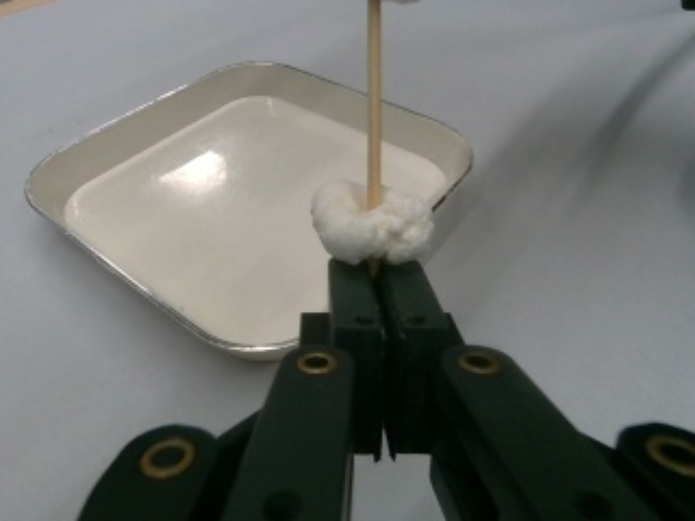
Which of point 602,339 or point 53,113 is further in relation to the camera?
point 53,113

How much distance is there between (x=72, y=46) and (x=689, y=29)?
44.0cm

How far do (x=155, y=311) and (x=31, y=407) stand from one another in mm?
48

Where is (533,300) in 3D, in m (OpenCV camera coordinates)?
(0.069, 0.015, 0.179)

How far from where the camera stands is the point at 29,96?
0.869ft

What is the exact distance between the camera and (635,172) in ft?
0.772

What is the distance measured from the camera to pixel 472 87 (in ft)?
0.952

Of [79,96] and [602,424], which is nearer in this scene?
[602,424]

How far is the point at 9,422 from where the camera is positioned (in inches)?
5.39

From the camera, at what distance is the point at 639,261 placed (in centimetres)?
19.5

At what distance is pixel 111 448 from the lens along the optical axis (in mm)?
133

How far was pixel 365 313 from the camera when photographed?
0.084 metres

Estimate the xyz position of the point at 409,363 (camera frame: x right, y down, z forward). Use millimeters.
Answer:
(10, 17, 77)

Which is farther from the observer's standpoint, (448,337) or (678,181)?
(678,181)

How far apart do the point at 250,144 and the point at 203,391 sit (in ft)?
0.439

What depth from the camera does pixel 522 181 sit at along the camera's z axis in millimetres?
228

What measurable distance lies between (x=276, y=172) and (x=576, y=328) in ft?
0.463
